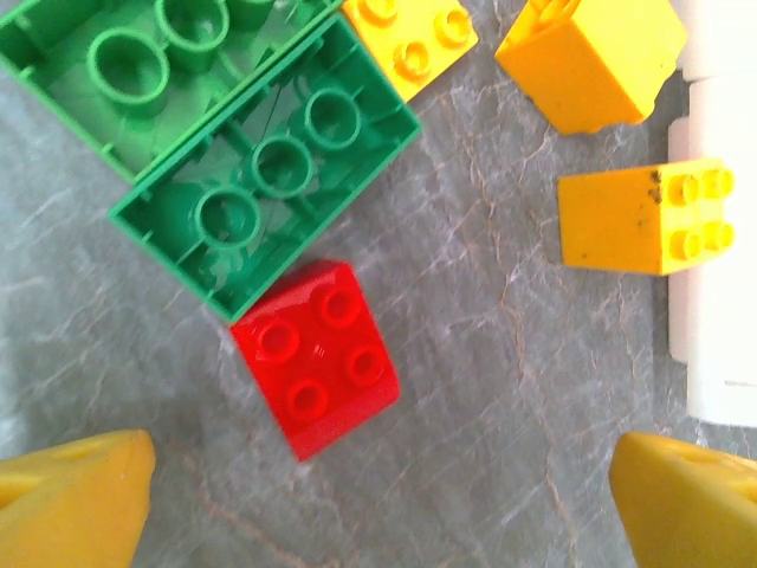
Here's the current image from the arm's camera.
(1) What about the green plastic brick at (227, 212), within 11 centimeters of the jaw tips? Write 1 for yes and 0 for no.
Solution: 1
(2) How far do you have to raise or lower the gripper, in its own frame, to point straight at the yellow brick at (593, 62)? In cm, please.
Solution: Shift 7 centimeters up.
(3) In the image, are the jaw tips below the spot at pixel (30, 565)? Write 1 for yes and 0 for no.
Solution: 0.
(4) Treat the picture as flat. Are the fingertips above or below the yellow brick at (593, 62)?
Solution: In the picture, the fingertips are below the yellow brick at (593, 62).
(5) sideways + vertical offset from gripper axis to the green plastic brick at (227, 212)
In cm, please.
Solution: Go 4 centimeters to the left and 4 centimeters up.
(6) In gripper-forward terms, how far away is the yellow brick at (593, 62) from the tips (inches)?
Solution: 3 inches along the approach axis.
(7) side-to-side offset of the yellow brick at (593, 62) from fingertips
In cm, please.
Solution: Around 6 centimeters to the right.
